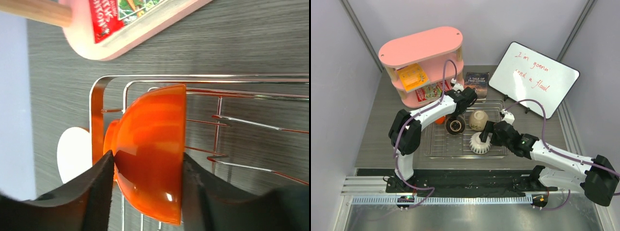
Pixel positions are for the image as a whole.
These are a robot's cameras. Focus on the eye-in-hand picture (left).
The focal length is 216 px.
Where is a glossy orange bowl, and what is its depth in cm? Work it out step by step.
Location: (152, 136)
Edges: (141, 213), (147, 92)
Apparent size = sqrt((147 - 141)^2 + (213 - 92)^2) = 121 px
Real size ≈ 8.2 cm
Distance from the camera = focal length * real size / apparent size = 216 * 8.2 / 121 = 14.6 cm
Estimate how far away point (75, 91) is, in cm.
38.1
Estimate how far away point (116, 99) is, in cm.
32.0
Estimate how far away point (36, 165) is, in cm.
51.6
